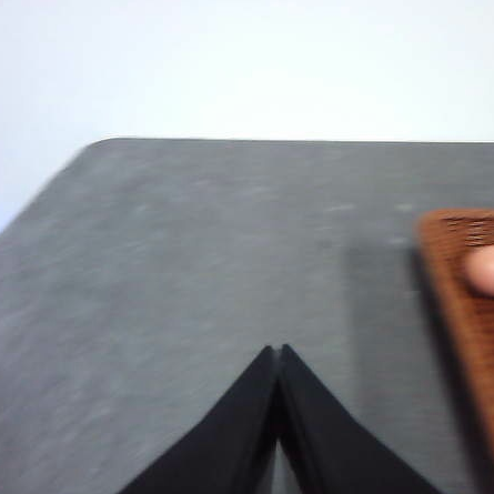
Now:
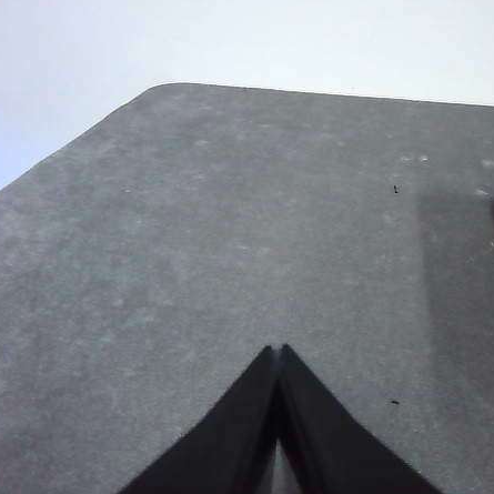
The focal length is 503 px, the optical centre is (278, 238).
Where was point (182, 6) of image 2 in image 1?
[108, 68]
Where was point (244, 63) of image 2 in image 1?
[174, 118]
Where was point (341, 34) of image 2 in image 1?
[263, 87]
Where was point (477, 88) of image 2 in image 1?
[391, 127]
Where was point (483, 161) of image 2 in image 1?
[399, 205]
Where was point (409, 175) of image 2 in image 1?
[335, 227]
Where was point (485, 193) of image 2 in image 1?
[402, 241]
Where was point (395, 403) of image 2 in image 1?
hidden
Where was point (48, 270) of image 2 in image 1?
[7, 372]
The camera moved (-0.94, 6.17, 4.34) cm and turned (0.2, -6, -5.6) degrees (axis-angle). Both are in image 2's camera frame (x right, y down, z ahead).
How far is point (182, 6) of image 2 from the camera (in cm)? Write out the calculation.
Match in image 1: (108, 68)
Lens distortion: small
Corrected for the turn = (108, 68) rotated by (-0.2, 6, 5.6) degrees = (182, 62)
Parallax in y = 62 - 6 = 56 px
Pixels from centre = 62 - 238 = -176 px
Depth = (focal length * move down - pixels from centre * move ahead) / parallax = (503 * 6.17 - (-176) * 4.34) / 56 = (3103.51 - (-763.84)) / 56 = 3867.35 / 56 = 69.1 cm
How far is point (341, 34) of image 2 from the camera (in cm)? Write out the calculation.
Match in image 1: (263, 87)
Lens distortion: small
Corrected for the turn = (263, 87) rotated by (-0.2, 6, 5.6) degrees = (330, 90)
Parallax in y = 90 - 34 = 56 px
Pixels from centre = 90 - 238 = -148 px
Depth = (focal length * move down - pixels from centre * move ahead) / parallax = (503 * 6.17 - (-148) * 4.34) / 56 = (3103.51 - (-642.32)) / 56 = 3745.83 / 56 = 66.9 cm
